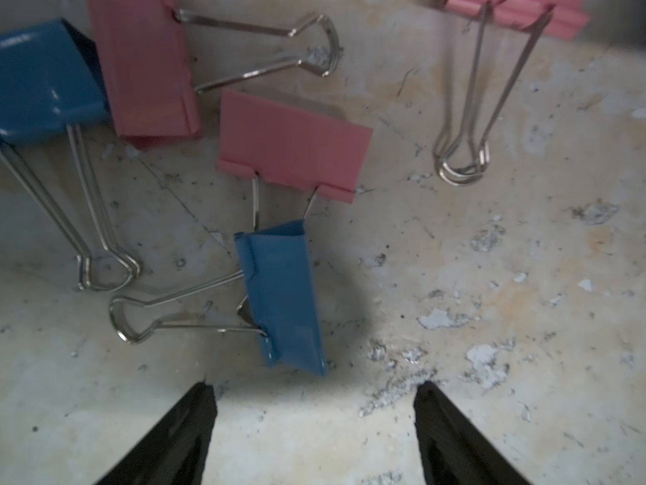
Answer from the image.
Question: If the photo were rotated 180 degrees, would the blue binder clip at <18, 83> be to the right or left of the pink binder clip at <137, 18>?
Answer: Right.

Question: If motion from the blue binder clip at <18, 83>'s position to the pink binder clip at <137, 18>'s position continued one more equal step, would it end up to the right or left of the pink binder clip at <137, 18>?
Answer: Right.

